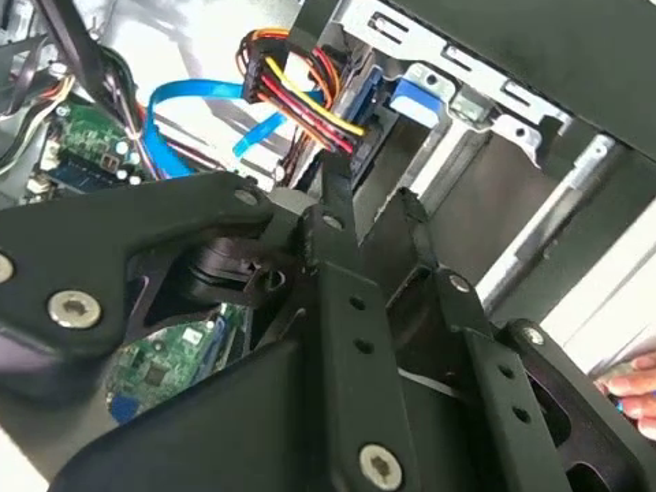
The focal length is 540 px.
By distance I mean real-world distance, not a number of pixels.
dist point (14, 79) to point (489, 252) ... 25.4 cm.
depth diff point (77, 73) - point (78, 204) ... 14.2 cm.
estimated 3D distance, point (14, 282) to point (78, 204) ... 2.2 cm.
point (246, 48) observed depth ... 19.7 cm.
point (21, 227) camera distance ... 7.7 cm.
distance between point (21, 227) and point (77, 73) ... 17.9 cm.
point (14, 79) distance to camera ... 27.8 cm.
